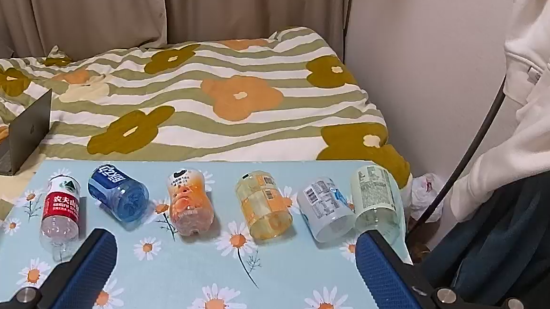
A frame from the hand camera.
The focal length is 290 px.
Were the wrist camera rolled upside down about its lens axis, would the yellow-tinted cup at (264,205) show up to the right or left of the blue-labelled cup at (118,192)? Answer: left
Which is horizontally closer to the left edge of the image, the blue-labelled cup at (118,192) or the yellow-tinted cup at (264,205)? Answer: the blue-labelled cup
Dragging a cursor across the photo from the left edge to the right edge, which would it pass first, the pale green cup at (376,200) or the red-labelled cup at (60,213)? Answer: the red-labelled cup
